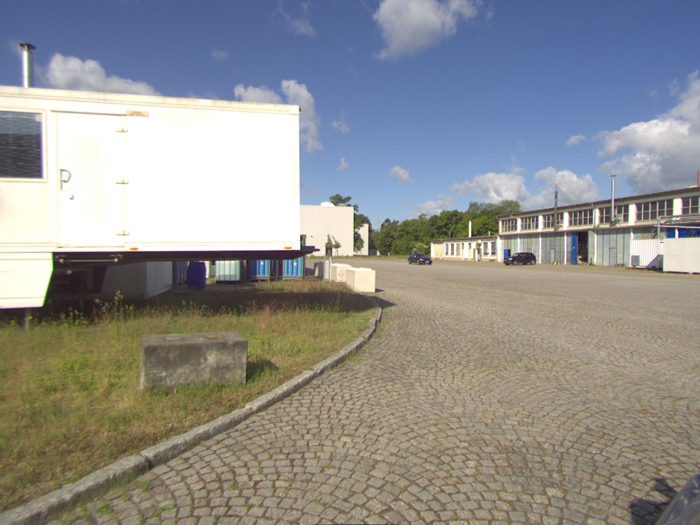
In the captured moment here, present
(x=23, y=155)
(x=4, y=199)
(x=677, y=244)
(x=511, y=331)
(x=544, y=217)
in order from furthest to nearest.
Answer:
(x=544, y=217) → (x=677, y=244) → (x=23, y=155) → (x=511, y=331) → (x=4, y=199)

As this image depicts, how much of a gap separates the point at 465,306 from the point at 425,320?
2727 mm

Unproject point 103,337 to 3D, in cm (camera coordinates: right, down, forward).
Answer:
(-345, 102, 619)

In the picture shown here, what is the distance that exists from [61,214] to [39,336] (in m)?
1.98

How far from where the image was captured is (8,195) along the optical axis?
22.2 ft

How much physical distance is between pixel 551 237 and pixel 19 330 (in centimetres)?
6154

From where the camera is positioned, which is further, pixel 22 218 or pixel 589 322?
pixel 589 322

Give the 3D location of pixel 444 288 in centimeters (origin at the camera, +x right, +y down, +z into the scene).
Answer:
(409, 107, 1856)

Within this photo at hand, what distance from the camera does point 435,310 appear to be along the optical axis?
10909 millimetres

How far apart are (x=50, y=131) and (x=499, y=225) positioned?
6961 centimetres

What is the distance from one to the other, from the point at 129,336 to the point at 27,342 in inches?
47.6

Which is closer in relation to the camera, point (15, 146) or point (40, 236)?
point (40, 236)

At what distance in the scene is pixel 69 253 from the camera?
24.2 feet

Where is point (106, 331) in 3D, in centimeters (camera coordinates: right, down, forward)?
(-362, 98, 657)

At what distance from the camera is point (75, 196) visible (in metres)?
6.92

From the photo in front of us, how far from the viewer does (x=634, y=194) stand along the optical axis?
1768 inches

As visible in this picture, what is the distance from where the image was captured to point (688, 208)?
4000 centimetres

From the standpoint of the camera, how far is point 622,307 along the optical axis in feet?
39.7

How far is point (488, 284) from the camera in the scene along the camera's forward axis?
21315 mm

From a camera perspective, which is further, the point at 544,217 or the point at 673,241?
the point at 544,217

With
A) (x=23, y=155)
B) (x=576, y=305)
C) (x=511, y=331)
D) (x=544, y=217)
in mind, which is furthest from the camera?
(x=544, y=217)

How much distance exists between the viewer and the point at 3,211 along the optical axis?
6759 millimetres

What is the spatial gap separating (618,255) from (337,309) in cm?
4915
